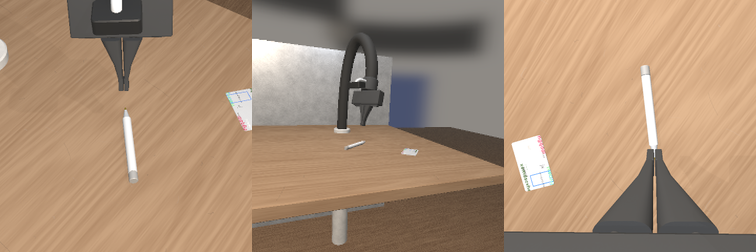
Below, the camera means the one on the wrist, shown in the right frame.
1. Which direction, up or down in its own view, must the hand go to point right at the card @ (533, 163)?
down
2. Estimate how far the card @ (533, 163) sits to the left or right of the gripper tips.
left: 203 mm
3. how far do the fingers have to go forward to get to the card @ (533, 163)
roughly 75 mm
